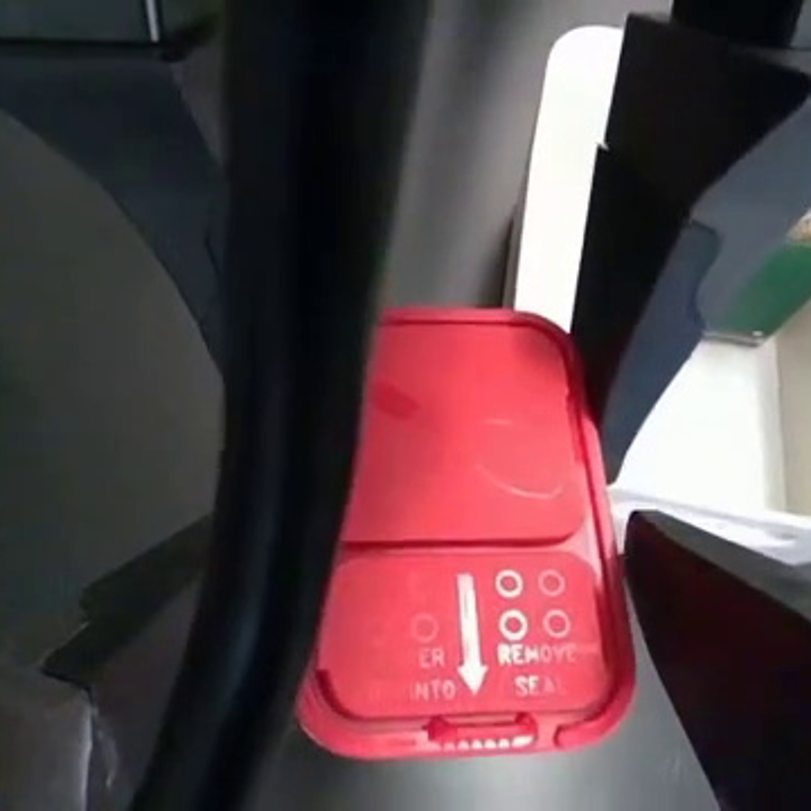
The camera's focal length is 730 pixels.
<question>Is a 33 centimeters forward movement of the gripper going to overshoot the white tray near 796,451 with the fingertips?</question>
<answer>Yes.</answer>
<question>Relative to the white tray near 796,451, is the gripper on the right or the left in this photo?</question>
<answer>Left.</answer>
